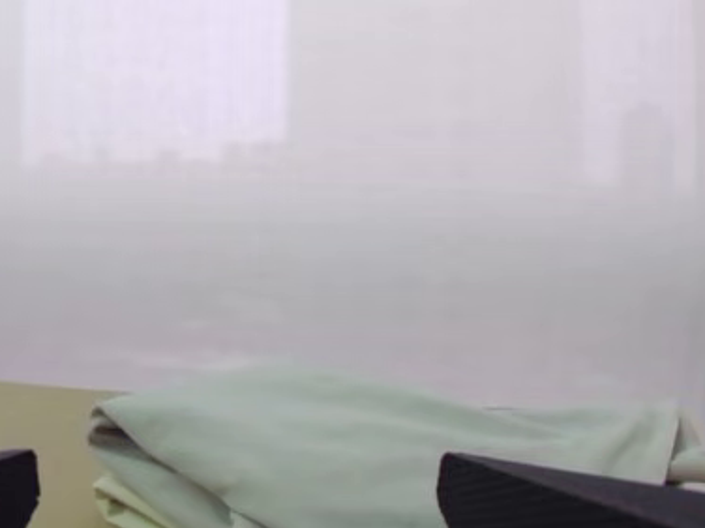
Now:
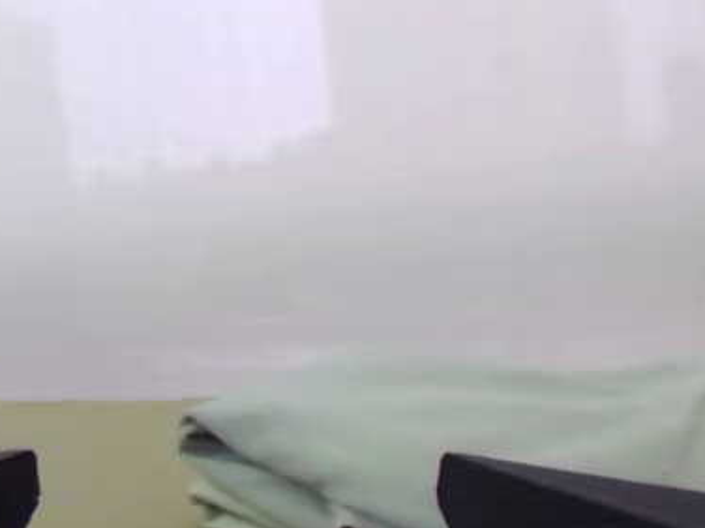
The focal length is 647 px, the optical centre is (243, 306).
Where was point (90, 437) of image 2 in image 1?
[5, 417]
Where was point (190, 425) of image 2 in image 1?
[99, 418]
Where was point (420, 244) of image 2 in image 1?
[356, 262]
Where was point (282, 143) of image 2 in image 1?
[230, 146]
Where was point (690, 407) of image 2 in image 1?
[601, 455]
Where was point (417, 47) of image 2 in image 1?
[377, 67]
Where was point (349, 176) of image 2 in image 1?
[293, 187]
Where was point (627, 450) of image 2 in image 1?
hidden
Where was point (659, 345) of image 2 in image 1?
[584, 387]
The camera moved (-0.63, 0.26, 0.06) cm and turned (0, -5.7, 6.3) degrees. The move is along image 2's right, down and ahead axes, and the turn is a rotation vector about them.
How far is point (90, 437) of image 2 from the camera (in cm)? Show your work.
Same point in image 1: (5, 417)
Lens distortion: too large to triangulate
Depth ≈ 52.6 cm
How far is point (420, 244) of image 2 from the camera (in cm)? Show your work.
Same point in image 1: (356, 262)
Lens distortion: small
Corrected for the turn = (356, 262) rotated by (0, 5.7, -6.3) degrees = (418, 245)
Parallax in x = 418 − 420 = -2 px, too small to triangulate
Depth ≈ 63.7 cm
